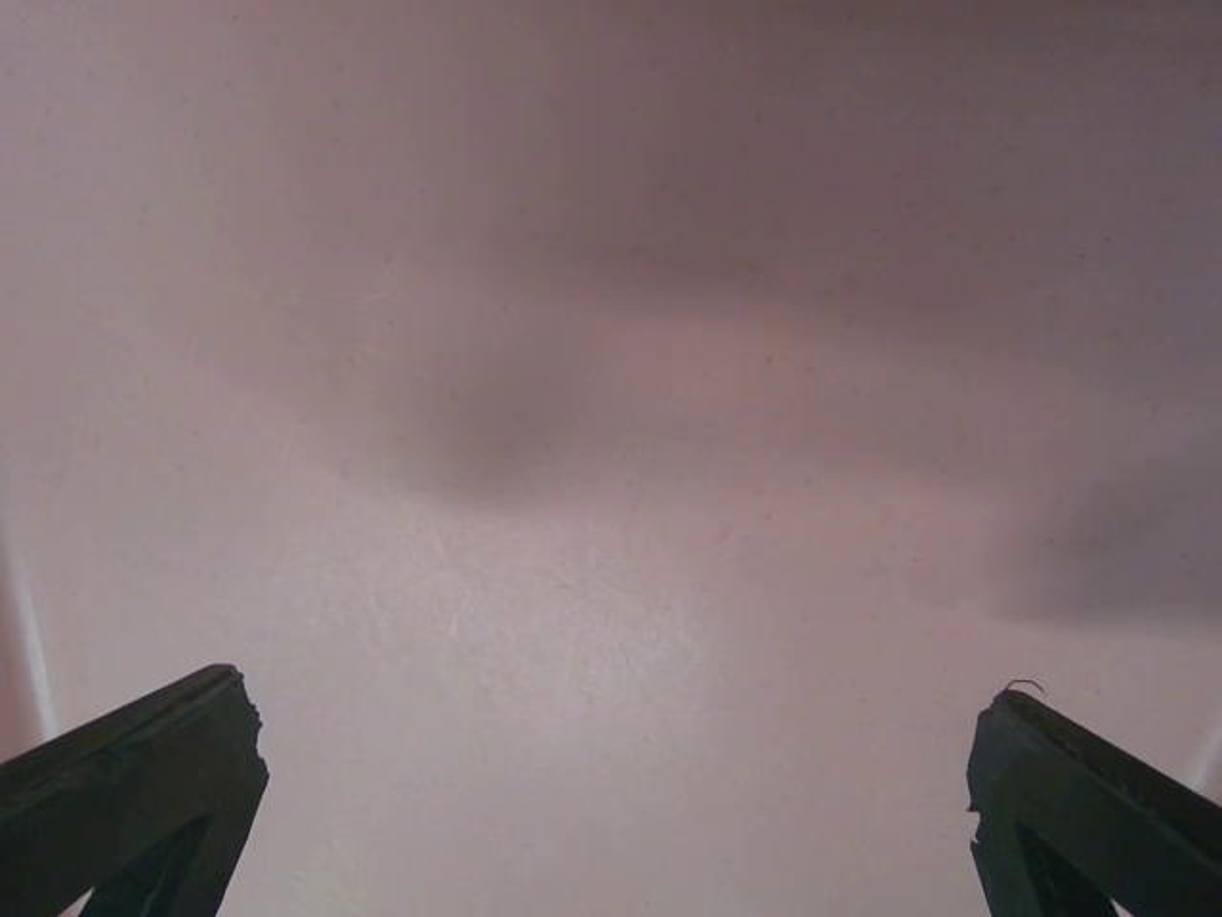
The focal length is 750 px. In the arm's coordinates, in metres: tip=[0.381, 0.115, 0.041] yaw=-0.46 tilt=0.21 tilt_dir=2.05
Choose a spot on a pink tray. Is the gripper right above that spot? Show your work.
Pink tray: pixel (611, 478)
Going straight down, the gripper lands at: (651, 614)
Offset right in the picture ≈ -0.006 m
Offset up in the picture ≈ 0.023 m
Picture right, in the arm's axes = (cos(yaw), sin(yaw)) = (cos(-0.46), sin(-0.46)) = (0.896, -0.444)
Picture up, in the arm's axes = (-sin(yaw), cos(yaw)) = (0.444, 0.896)
Move = offset right × picture right + offset up × picture up = -0.006 × (0.896, -0.444) + 0.023 × (0.444, 0.896) = (0.005, 0.023) m
New position = tip + move = (0.381, 0.115) + (0.005, 0.023) = (0.386, 0.138) m
Length of the move = √(0.005² + 0.023²) = 0.024 m
Lined up (within 0.02 m)? 0.024 ≥ 0.02, so no
